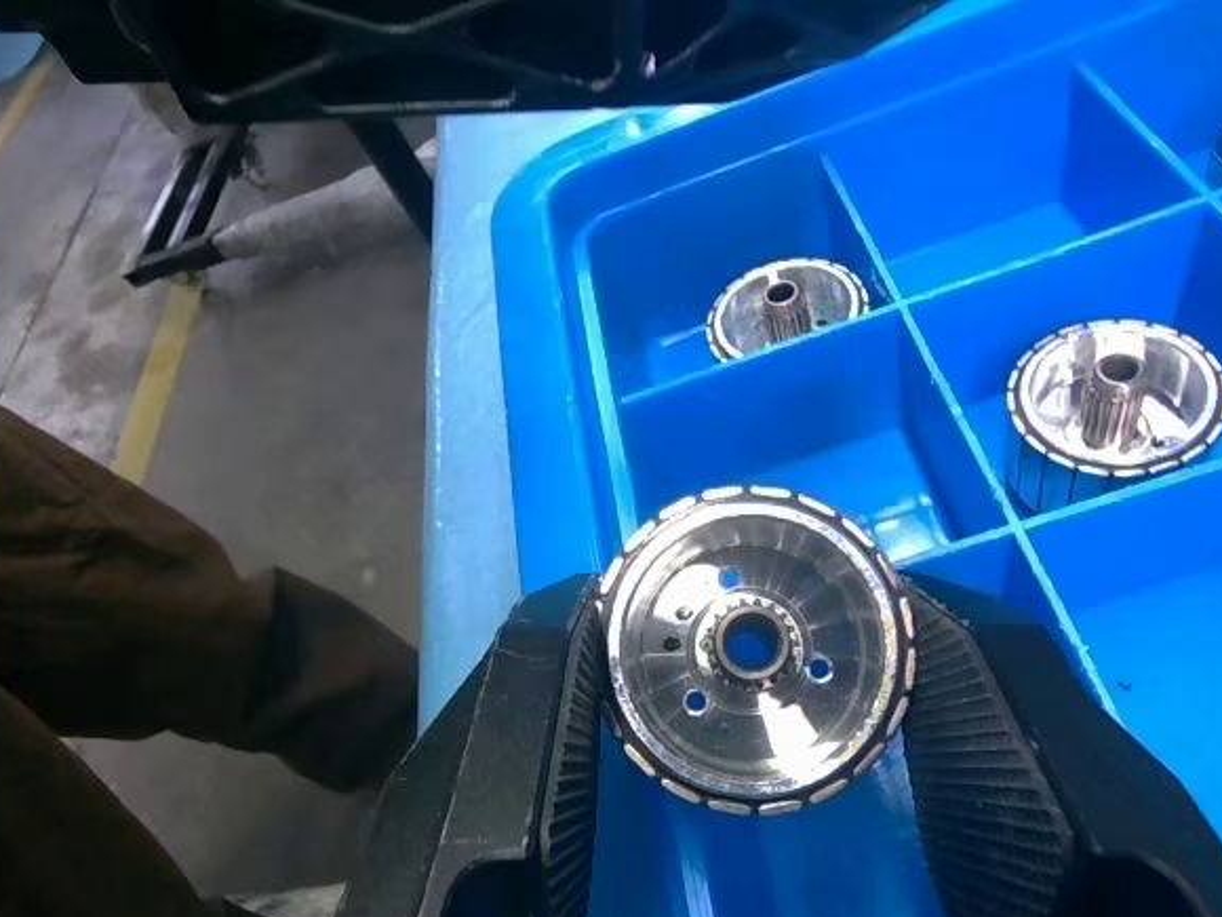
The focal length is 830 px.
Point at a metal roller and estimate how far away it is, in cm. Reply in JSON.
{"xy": [755, 612], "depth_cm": 9.6}
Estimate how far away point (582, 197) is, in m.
0.173
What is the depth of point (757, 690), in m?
0.094
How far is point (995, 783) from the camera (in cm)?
6.9
